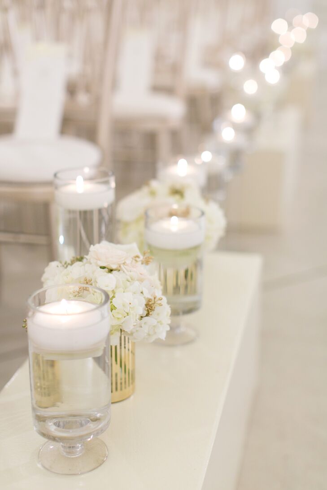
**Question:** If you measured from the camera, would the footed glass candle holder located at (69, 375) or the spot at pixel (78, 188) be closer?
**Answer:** the footed glass candle holder located at (69, 375)

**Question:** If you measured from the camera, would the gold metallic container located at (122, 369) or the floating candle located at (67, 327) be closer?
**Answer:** the floating candle

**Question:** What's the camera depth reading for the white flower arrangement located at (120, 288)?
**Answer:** 1.064 metres

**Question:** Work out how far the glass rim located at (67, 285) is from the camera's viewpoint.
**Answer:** 1.022 metres

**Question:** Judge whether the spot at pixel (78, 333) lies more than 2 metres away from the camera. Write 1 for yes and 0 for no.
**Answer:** 0

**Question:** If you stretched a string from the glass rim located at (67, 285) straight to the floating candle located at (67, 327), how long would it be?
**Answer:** 0.083 metres

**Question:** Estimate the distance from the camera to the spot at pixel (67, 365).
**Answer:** 0.970 metres

